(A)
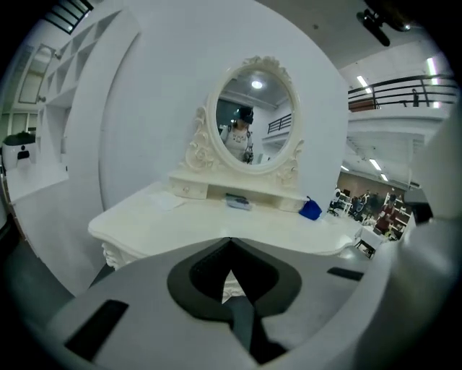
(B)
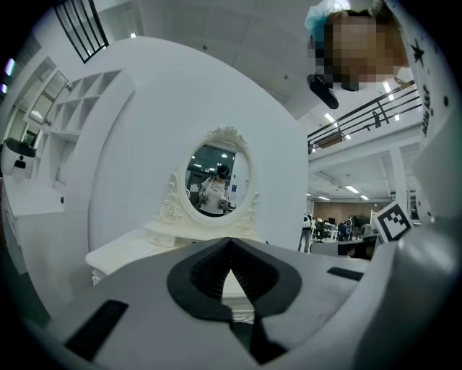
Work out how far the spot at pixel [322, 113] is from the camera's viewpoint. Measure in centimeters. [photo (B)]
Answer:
approximately 357.8 centimetres
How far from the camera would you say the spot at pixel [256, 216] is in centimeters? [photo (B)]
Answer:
approximately 77.5 centimetres
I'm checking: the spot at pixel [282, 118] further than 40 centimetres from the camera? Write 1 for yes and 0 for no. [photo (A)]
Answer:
1
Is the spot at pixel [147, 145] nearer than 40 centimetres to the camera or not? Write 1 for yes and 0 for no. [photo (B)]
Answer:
0
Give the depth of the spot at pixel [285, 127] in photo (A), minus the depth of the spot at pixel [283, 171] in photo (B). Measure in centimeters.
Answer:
-34.3 centimetres
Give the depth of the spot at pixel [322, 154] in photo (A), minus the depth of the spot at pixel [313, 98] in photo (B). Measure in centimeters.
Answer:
-267.3 centimetres
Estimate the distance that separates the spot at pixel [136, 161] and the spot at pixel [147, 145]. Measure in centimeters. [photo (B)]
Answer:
approximately 13.5 centimetres
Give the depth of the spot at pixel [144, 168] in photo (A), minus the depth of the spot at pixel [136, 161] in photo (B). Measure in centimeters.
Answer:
-8.7 centimetres
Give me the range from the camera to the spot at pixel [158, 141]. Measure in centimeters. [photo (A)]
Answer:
approximately 49.9 centimetres
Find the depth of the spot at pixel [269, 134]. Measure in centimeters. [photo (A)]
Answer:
approximately 56.7 centimetres
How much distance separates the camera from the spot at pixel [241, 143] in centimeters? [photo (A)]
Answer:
approximately 56.1 centimetres
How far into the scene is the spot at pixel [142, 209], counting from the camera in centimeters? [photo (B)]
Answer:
approximately 60.4 centimetres
